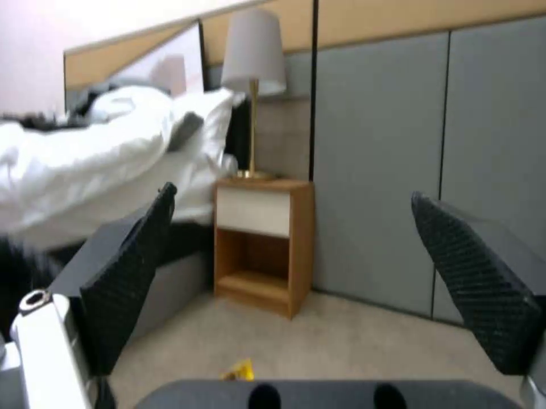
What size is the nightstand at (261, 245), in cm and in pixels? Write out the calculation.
True size ≈ 46.8 cm
Edge pixels: (214, 244), (313, 247)
Size in pixels = sqrt((313 - 214)^2 + (247 - 244)^2) = 99 px
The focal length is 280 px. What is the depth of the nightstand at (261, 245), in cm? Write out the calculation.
Distance from the camera = focal length * true size / size in pixels = 280 * 46.8 / 99 = 132.4 cm
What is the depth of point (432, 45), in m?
1.098
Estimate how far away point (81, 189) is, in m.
0.735
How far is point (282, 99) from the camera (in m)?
1.367
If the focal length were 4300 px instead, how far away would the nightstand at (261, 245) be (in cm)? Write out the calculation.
Distance from the camera = focal length * true size / size in pixels = 4300 * 46.8 / 99 = 2032.7 cm
